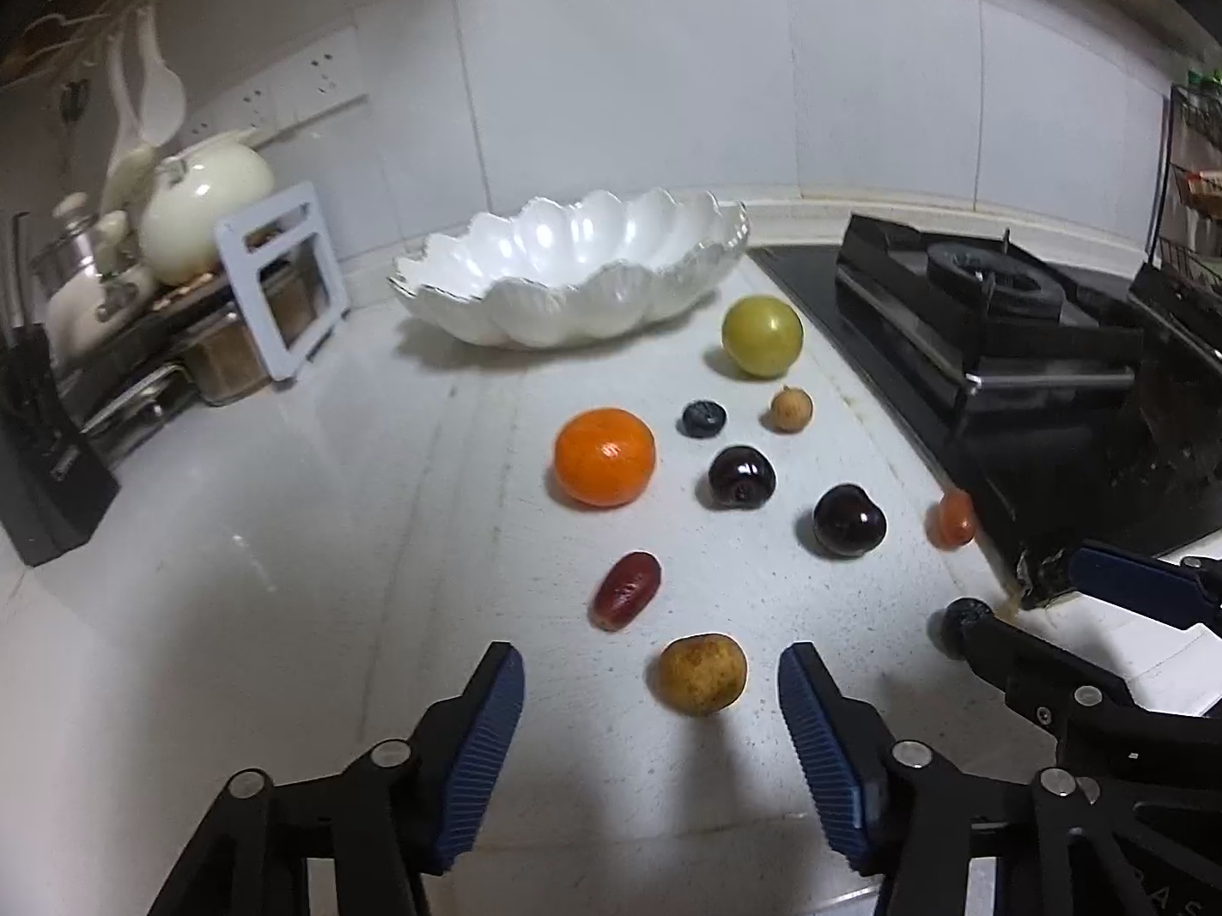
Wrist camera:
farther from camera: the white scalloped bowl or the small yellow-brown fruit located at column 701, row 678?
white scalloped bowl
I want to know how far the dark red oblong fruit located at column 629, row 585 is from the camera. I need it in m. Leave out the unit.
0.185
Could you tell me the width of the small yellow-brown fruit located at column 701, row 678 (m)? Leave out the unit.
0.027
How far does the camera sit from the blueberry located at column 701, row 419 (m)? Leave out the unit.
0.258
